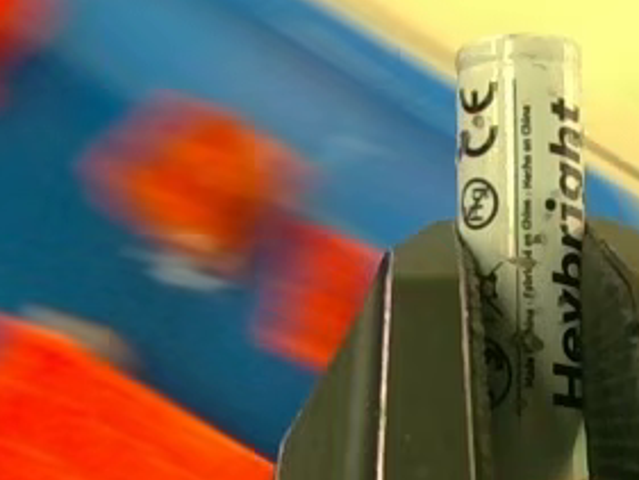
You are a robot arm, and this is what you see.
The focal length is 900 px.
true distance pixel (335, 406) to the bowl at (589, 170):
Bowl not visible
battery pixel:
(517, 258)
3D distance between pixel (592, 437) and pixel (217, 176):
14 cm
